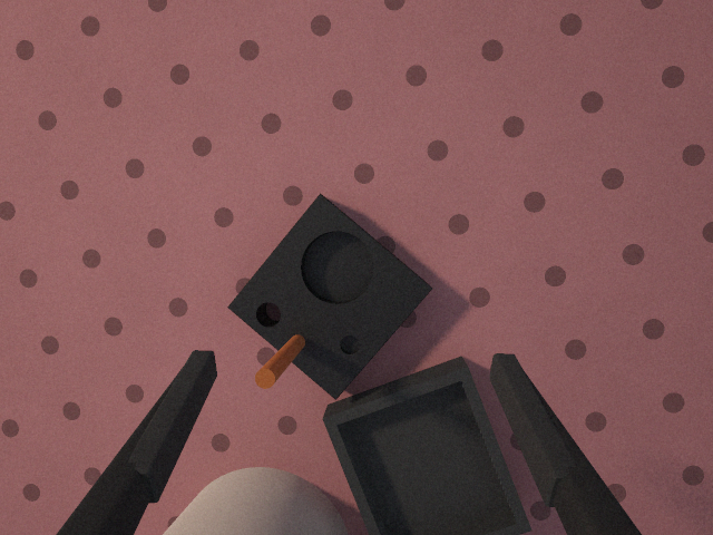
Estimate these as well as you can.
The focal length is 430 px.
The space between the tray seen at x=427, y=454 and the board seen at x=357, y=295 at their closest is 0.3 inches.
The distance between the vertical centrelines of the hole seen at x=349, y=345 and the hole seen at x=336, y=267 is 1.7 inches.
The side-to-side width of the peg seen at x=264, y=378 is 0.3 inches.
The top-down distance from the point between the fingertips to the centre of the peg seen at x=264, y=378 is 1.9 inches.
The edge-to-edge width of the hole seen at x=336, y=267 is 1.6 inches.
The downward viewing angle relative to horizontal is 84 deg.
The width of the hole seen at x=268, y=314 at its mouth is 0.6 inches.
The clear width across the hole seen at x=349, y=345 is 0.4 inches.
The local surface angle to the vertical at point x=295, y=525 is 3 deg.
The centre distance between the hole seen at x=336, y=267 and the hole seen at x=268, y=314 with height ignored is 1.9 inches.
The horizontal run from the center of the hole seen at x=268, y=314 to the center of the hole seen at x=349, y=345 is 1.9 inches.
